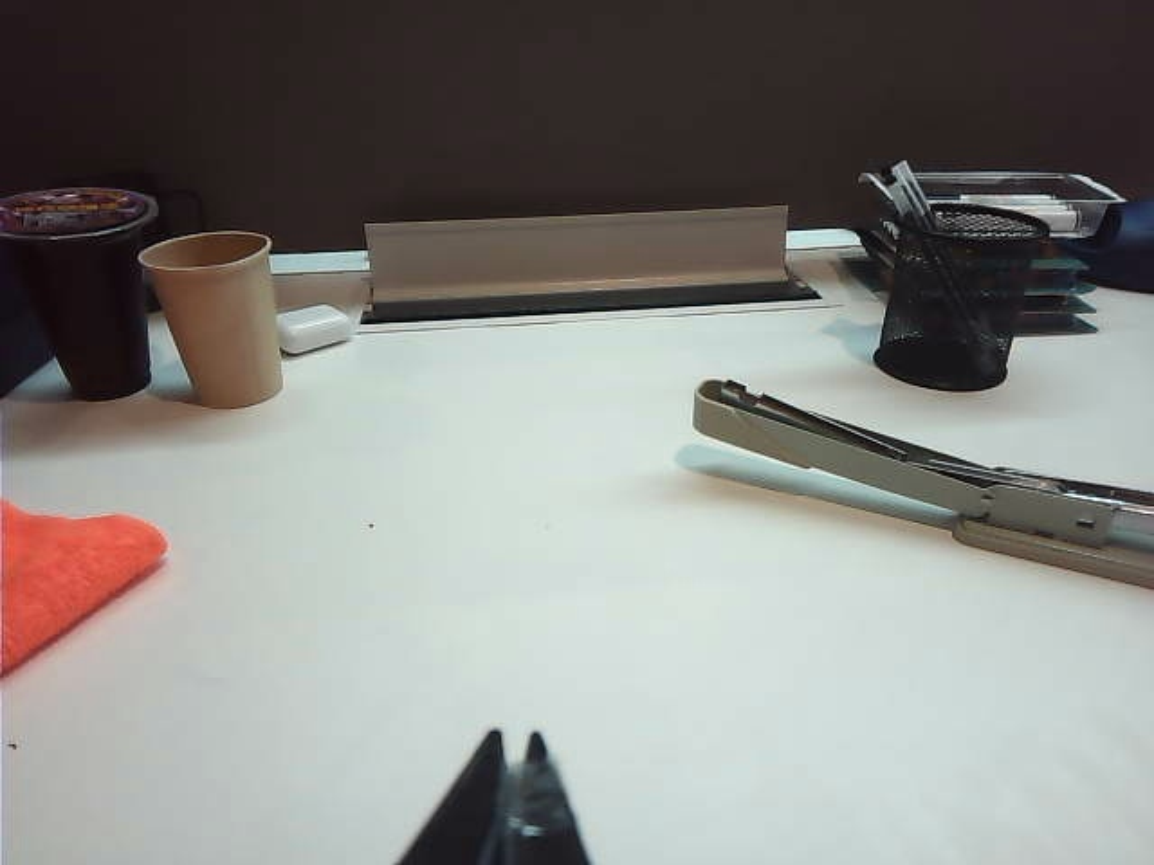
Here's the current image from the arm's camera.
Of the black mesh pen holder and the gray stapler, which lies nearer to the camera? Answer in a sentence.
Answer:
The gray stapler sits closer.
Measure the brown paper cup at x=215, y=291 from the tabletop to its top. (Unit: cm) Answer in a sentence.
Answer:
It stands 9.2 centimetres high.
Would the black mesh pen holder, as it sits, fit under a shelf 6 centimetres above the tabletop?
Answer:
no
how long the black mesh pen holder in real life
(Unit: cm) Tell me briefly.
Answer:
Best guess, 12.6 centimetres.
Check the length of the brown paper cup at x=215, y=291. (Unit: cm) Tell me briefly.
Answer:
Looks like 10.8 centimetres.
